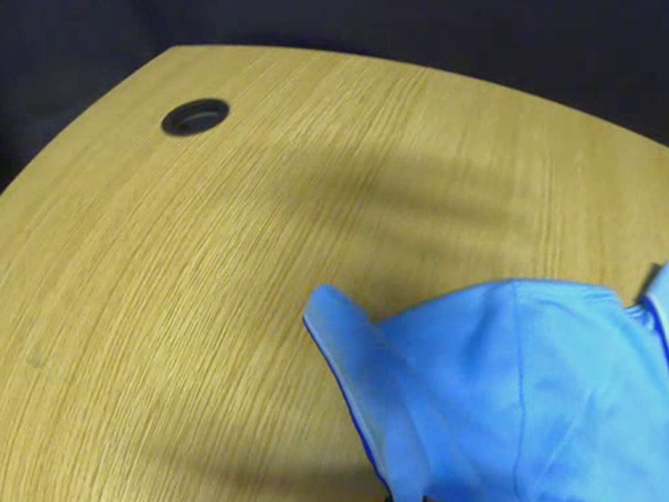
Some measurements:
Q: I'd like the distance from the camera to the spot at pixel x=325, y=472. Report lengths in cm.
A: 17.0
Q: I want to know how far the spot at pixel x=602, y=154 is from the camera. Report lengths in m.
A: 0.309
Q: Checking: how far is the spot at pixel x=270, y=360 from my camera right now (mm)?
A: 207
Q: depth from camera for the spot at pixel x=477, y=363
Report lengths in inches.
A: 7.6
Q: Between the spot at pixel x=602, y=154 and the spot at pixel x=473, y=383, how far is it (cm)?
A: 26.7
